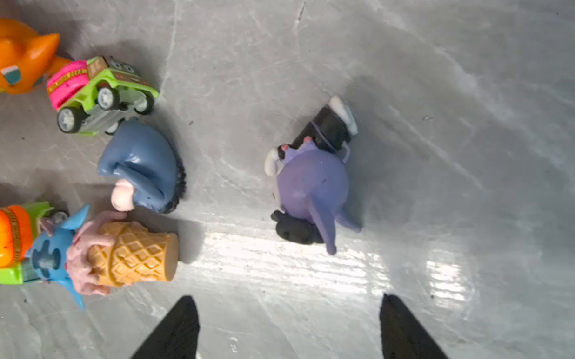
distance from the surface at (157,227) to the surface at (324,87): 0.123 m
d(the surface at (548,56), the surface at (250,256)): 0.166 m
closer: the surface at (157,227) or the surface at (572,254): the surface at (572,254)
